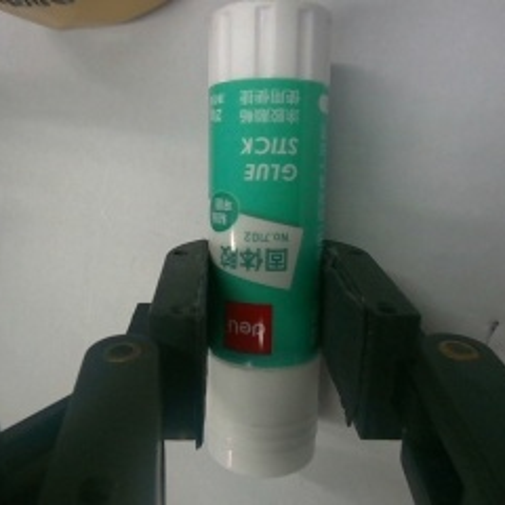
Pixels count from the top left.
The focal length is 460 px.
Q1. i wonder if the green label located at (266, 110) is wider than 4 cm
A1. no

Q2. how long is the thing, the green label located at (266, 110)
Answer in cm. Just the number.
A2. 4.9

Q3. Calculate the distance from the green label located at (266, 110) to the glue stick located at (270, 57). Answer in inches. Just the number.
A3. 0.3

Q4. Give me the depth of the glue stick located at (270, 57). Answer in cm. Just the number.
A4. 7.2

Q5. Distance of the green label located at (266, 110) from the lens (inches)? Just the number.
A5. 2.9

